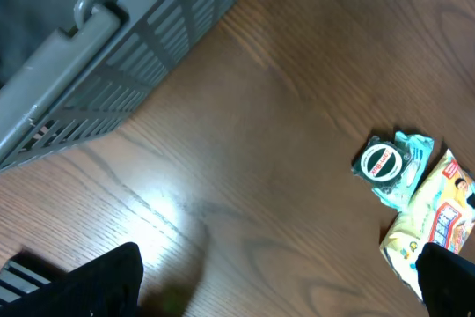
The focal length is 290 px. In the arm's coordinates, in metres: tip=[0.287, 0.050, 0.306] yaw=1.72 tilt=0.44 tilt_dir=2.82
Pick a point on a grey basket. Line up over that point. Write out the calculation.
Grey basket: at (43, 101)
Where the gripper would land: (229, 167)
Offset right in the picture ≈ -0.092 m
Offset up in the picture ≈ 0.055 m
Picture right, in the arm's axes = (cos(yaw), sin(yaw)) = (cos(1.72), sin(1.72)) = (-0.149, 0.989)
Picture up, in the arm's axes = (-sin(yaw), cos(yaw)) = (-0.989, -0.149)
Move = offset right × picture right + offset up × picture up = -0.092 × (-0.149, 0.989) + 0.055 × (-0.989, -0.149) = (-0.041, -0.099) m
New position = tip + move = (0.287, 0.050) + (-0.041, -0.099) = (0.246, -0.049) m
Distance to move = √((-0.041)² + (-0.099)²) = 0.107 m
Lined up already (within 0.02 m)? 0.107 ≥ 0.02, so no
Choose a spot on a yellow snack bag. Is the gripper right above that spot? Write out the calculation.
Yellow snack bag: at (449, 201)
Where the gripper would land: (229, 167)
Offset right in the picture ≈ 0.331 m
Offset up in the picture ≈ -0.052 m
Picture right, in the arm's axes = (cos(yaw), sin(yaw)) = (cos(1.72), sin(1.72)) = (-0.149, 0.989)
Picture up, in the arm's axes = (-sin(yaw), cos(yaw)) = (-0.989, -0.149)
Move = offset right × picture right + offset up × picture up = 0.331 × (-0.149, 0.989) + (-0.052) × (-0.989, -0.149) = (0.002, 0.335) m
New position = tip + move = (0.287, 0.050) + (0.002, 0.335) = (0.289, 0.385) m
Distance to move = √(0.002² + 0.335²) = 0.335 m
Lined up (within 0.02 m)? 0.335 ≥ 0.02, so no
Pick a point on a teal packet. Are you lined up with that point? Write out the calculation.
Teal packet: at (417, 144)
Where the gripper would land: (229, 167)
Offset right in the picture ≈ 0.272 m
Offset up in the picture ≈ 0.035 m
Picture right, in the arm's axes = (cos(yaw), sin(yaw)) = (cos(1.72), sin(1.72)) = (-0.149, 0.989)
Picture up, in the arm's axes = (-sin(yaw), cos(yaw)) = (-0.989, -0.149)
Move = offset right × picture right + offset up × picture up = 0.272 × (-0.149, 0.989) + 0.035 × (-0.989, -0.149) = (-0.075, 0.264) m
New position = tip + move = (0.287, 0.050) + (-0.075, 0.264) = (0.212, 0.314) m
Distance to move = √((-0.075)² + 0.264²) = 0.274 m
Lined up (within 0.02 m)? 0.274 ≥ 0.02, so no
